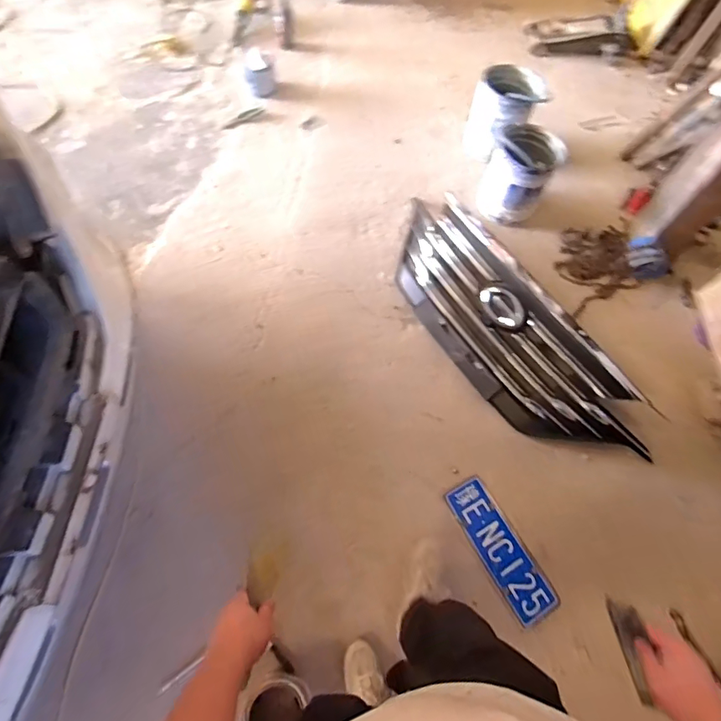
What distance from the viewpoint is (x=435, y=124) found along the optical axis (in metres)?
2.544

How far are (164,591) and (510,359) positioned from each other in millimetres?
1369

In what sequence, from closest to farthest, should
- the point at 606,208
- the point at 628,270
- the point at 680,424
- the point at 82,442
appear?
the point at 82,442, the point at 680,424, the point at 628,270, the point at 606,208

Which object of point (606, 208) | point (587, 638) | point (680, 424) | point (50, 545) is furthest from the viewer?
point (606, 208)

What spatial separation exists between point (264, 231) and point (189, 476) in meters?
1.107

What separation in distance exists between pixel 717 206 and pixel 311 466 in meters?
2.036

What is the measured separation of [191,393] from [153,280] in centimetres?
57.8

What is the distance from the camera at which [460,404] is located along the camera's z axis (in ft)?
5.807

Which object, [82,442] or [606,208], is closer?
[82,442]

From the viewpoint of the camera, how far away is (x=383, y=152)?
2482 mm

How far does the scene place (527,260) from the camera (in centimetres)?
213.6

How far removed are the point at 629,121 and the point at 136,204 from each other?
241.5cm

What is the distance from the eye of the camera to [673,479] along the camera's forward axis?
1.713 m

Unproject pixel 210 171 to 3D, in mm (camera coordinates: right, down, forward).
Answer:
(-729, -927, 2363)

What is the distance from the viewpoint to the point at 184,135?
2.438 meters

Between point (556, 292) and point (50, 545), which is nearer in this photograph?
point (50, 545)

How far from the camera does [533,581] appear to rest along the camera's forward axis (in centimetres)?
155.4

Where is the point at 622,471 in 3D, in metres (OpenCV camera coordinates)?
(0.947, 0.397, 1.744)

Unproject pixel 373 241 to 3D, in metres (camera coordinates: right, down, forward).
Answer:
(0.058, -0.527, 2.122)

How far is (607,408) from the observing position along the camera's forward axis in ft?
5.572

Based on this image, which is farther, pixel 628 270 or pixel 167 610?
pixel 628 270

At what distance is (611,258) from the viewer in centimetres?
215.0

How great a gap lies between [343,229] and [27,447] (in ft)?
4.837
